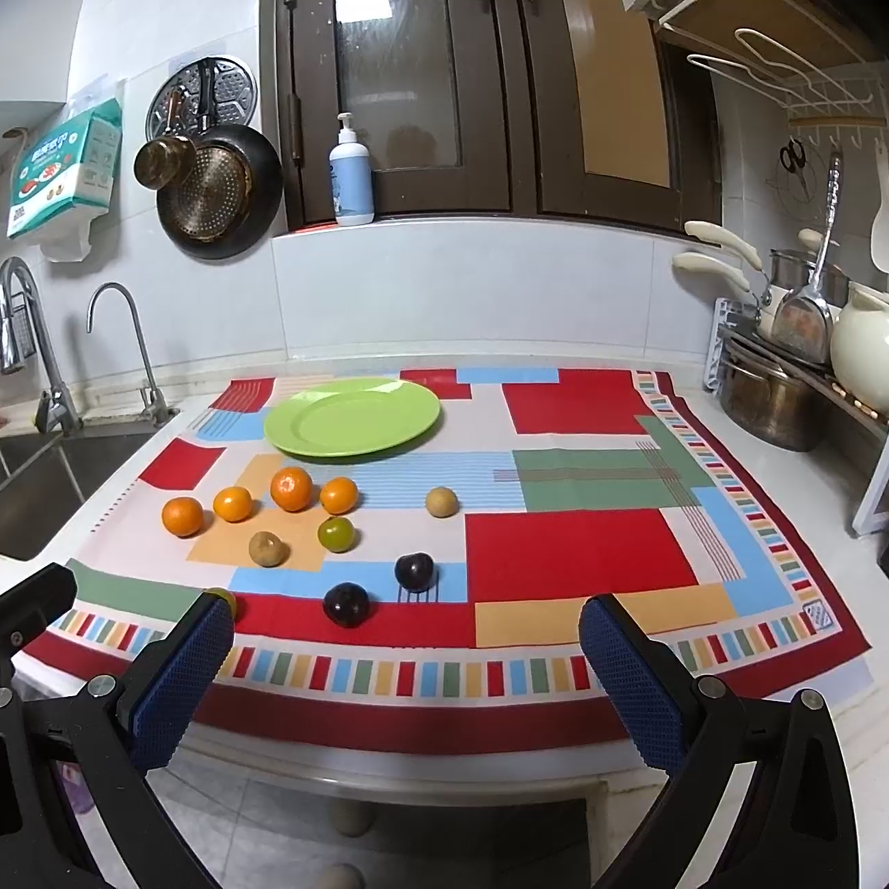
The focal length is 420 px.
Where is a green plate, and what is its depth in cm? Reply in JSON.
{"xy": [364, 415], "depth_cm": 53.3}
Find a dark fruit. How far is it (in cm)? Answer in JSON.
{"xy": [345, 603], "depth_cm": 25.7}
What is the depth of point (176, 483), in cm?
43.2
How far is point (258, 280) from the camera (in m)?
0.59
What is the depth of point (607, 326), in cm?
57.6
